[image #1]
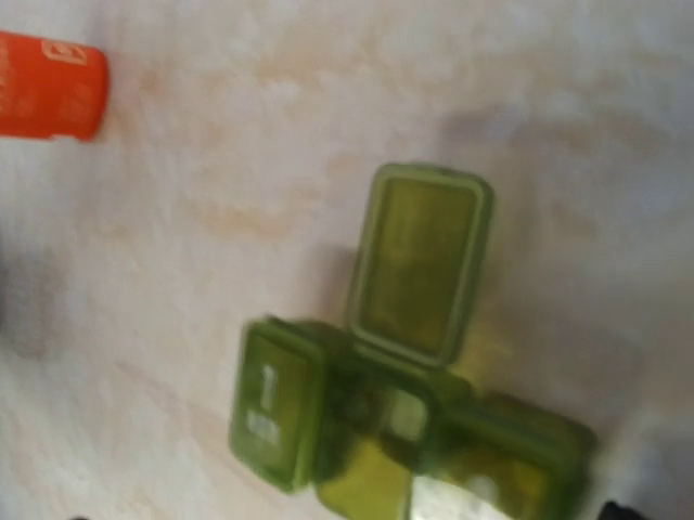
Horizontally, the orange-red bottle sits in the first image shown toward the left.
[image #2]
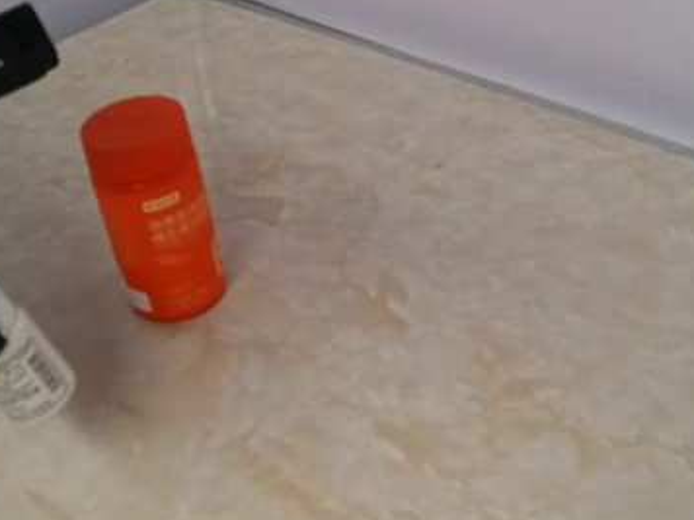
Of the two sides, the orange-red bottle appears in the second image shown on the left.
